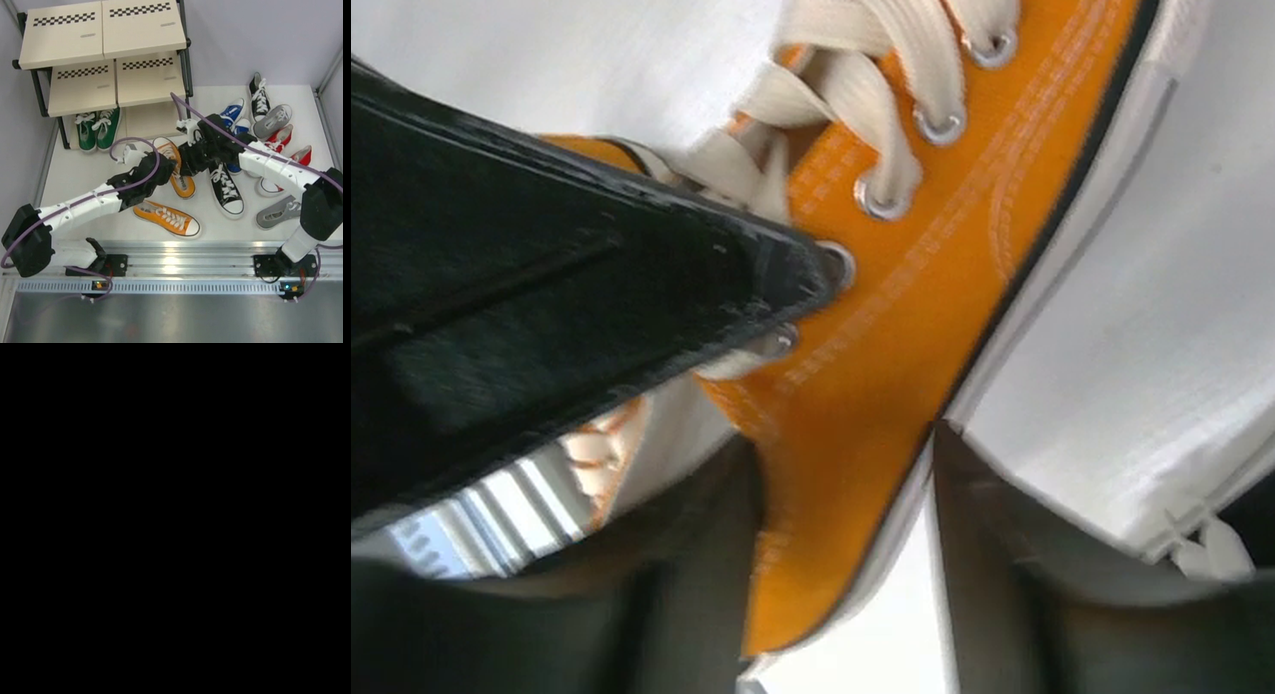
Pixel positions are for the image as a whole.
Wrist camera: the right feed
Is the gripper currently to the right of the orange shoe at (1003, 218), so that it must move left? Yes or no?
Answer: No.
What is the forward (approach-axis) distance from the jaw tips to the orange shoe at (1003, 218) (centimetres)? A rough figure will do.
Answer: Approx. 2 cm.
